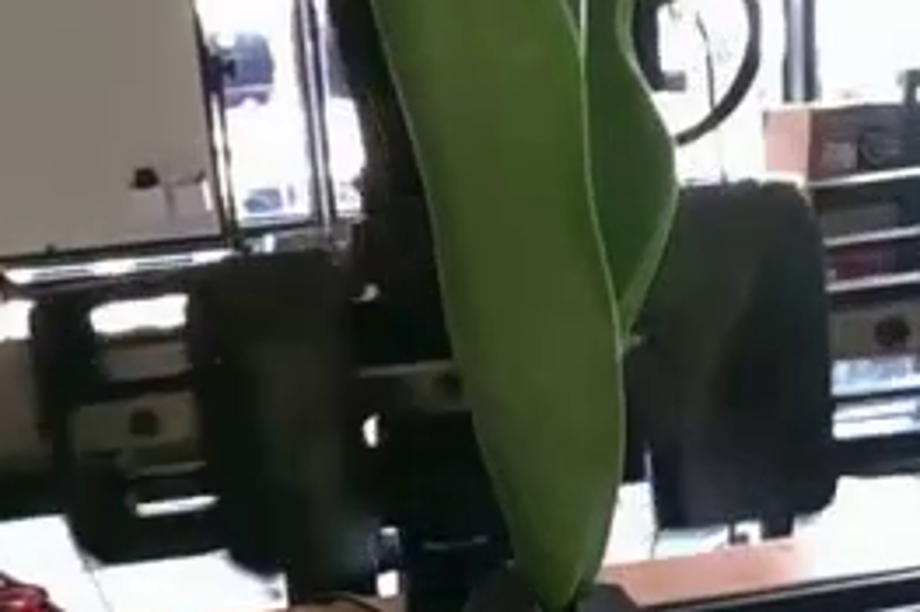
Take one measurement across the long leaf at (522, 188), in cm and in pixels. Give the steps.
Physical size ≈ 1.4 cm
Edges: (431, 210), (584, 174)
Apparent size = √((584 - 431)² + (210 - 174)²) = 157 px
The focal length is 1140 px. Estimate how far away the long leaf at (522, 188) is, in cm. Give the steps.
Distance from the camera = focal length · physical size / apparent size = 1140 · 1.4 / 157 = 10.2 cm
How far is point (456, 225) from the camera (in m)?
0.098
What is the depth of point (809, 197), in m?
0.201
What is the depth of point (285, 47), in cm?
303.0
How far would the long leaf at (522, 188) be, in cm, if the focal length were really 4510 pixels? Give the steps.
Distance from the camera = focal length · physical size / apparent size = 4510 · 1.4 / 157 = 40.2 cm
